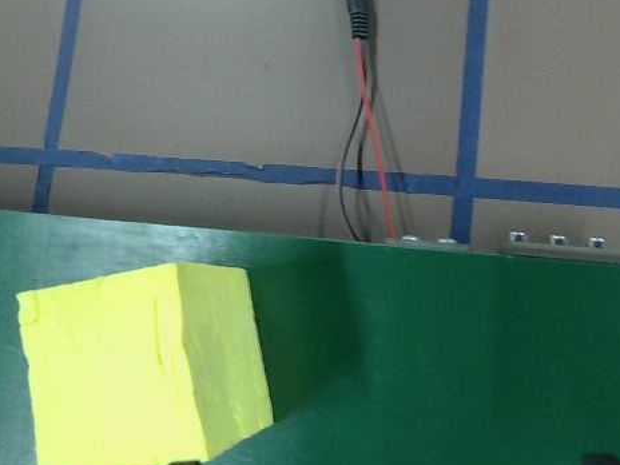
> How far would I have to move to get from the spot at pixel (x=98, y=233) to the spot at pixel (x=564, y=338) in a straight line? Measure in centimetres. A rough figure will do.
Approx. 20 centimetres
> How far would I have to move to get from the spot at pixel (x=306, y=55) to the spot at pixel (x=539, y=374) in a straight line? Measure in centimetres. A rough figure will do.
Approx. 21 centimetres
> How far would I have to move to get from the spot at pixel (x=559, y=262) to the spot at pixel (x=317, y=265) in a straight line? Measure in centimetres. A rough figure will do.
Approx. 9 centimetres
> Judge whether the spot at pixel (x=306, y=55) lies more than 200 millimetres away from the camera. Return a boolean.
True
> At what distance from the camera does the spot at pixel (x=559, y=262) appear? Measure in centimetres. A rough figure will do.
Approx. 22 centimetres
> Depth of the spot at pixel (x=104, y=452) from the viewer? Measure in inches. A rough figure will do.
Approx. 8 inches
